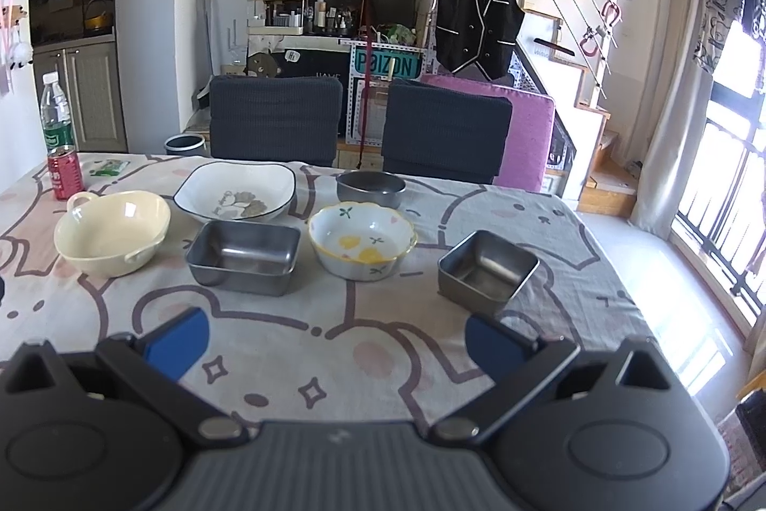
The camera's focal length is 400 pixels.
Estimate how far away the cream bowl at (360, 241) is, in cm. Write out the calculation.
Real span ≈ 14.2 cm
Edge pixels: (311, 241), (416, 241)
Apparent span = 416 - 311 = 105 px
Depth = focal length × real span / apparent span = 400 × 14.2 / 105 = 54.1 cm
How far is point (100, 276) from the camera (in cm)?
44.8
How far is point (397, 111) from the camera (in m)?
1.161
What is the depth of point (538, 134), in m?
1.887
